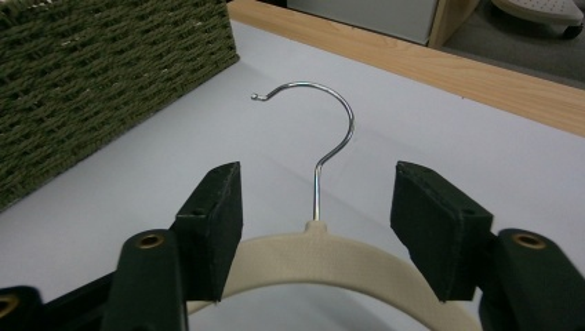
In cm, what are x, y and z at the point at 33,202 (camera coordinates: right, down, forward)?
(-20.4, 2.9, 23.5)

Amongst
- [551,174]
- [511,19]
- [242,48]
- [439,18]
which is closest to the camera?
[551,174]

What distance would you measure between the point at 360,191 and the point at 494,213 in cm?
8.4

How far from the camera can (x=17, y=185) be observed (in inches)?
9.02

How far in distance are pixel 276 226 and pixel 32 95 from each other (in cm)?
19.7

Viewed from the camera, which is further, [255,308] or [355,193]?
[355,193]

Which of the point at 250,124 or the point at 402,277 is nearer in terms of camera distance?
the point at 402,277

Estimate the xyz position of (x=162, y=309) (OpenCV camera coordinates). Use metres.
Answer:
(-0.021, 0.024, 0.049)

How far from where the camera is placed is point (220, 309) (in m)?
0.169

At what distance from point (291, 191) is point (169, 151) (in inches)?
4.59

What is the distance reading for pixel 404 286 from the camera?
9.5 centimetres

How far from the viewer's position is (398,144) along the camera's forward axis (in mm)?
234

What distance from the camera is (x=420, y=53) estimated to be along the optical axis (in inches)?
13.65

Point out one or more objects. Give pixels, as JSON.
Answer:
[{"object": "wire hook", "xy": [351, 126]}]

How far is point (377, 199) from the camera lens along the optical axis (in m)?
0.204

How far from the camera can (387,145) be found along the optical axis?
234 mm

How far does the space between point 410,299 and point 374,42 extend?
0.346 m

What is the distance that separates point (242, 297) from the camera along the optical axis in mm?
172
